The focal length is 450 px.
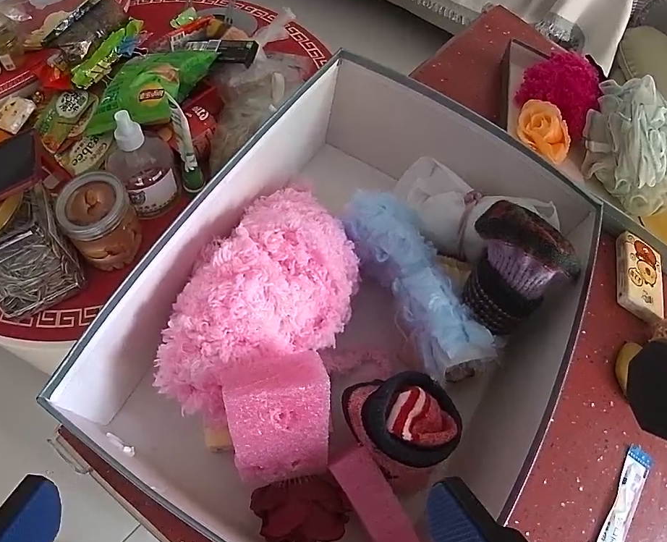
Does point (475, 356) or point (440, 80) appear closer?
point (475, 356)

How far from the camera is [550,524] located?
0.26m

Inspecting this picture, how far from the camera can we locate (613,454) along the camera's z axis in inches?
11.49

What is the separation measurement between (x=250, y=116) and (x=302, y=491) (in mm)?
448

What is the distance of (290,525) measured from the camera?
0.20 m

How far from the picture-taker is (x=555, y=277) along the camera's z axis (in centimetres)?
23.1

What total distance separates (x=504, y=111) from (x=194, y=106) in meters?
0.39

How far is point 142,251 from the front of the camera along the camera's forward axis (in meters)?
0.50

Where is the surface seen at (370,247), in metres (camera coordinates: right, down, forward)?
(0.022, -0.015, 0.270)

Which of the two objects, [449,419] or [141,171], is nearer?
[449,419]

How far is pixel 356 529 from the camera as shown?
239 mm

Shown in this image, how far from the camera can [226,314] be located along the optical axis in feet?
0.66

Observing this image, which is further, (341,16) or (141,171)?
(341,16)

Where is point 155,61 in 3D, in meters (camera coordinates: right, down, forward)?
(-0.216, -0.288, 0.516)

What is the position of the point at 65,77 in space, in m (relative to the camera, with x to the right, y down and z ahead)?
(-0.354, -0.294, 0.508)

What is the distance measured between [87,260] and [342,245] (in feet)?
1.23

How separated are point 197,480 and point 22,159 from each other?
1.065 ft

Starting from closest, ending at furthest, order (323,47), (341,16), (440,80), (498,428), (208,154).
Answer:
(498,428) → (440,80) → (208,154) → (323,47) → (341,16)

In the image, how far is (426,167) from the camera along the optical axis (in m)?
0.33

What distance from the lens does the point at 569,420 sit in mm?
298

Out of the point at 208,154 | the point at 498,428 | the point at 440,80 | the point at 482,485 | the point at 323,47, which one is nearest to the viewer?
the point at 482,485

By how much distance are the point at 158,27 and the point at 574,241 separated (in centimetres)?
81.6

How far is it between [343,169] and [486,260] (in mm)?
153
